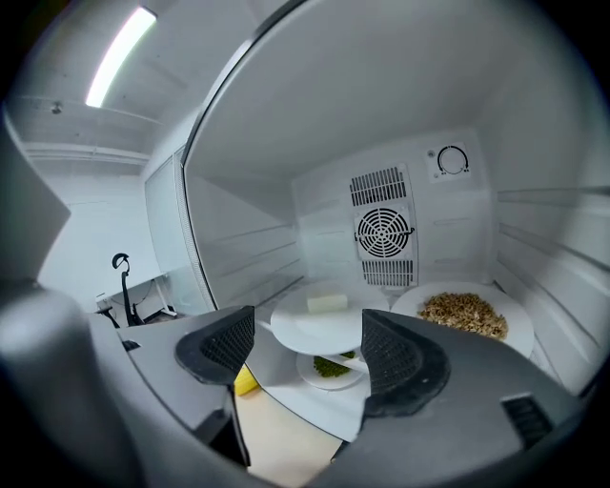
- Which lies at a shorter distance from the camera: the spot at (355, 144) or the spot at (330, 180)?
= spot at (355, 144)
- Which lies at a shorter distance from the camera: the spot at (237, 262) or the pale block @ (327, 303)?
= pale block @ (327, 303)
- Which lies at a shorter distance from the camera: the spot at (320, 117) or the spot at (335, 315)?
= spot at (320, 117)
- Where along the depth axis is the spot at (187, 223), counting from the camera in inches?
= 6.6
- Roughly how far is the spot at (355, 144) from the pale block @ (327, 303) in the actual scene in inches?
= 8.8
- Give me the range from the camera to the spot at (265, 151). Answer in inches.
= 6.2
- Distance between the spot at (237, 262) and the spot at (265, 151) please
Answer in inches.
= 6.4
